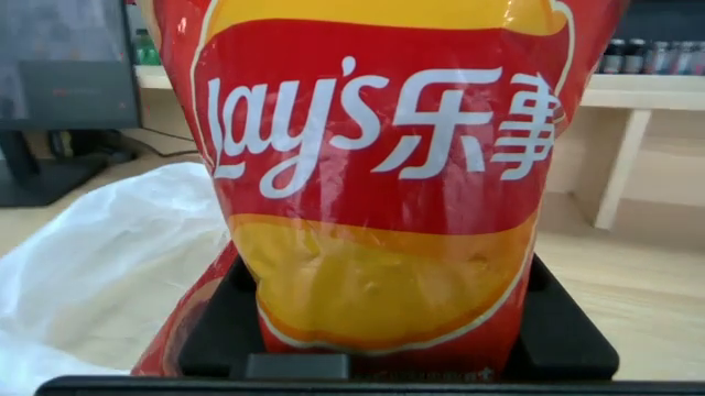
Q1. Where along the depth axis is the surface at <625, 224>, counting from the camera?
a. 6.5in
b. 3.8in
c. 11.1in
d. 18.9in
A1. d.

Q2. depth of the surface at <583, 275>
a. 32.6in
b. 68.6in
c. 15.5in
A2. c.

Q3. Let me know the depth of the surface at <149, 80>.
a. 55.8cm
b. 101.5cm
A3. a.

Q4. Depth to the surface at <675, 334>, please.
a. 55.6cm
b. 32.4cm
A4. b.

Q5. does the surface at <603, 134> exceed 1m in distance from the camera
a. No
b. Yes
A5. a.

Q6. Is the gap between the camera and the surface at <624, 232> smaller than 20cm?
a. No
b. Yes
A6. a.

